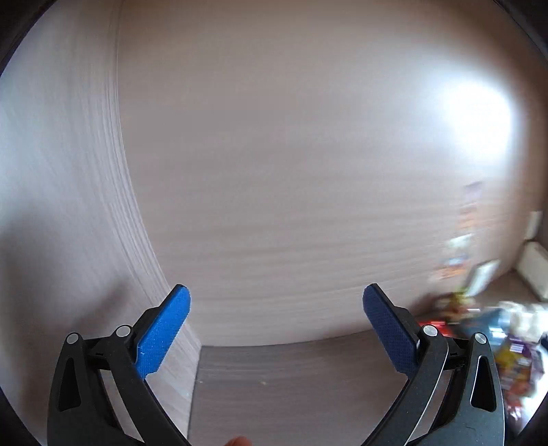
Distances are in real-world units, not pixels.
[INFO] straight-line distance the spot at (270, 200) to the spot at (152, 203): 9.3cm
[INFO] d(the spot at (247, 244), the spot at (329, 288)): 8.9cm
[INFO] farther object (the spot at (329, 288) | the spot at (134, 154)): The spot at (329, 288)
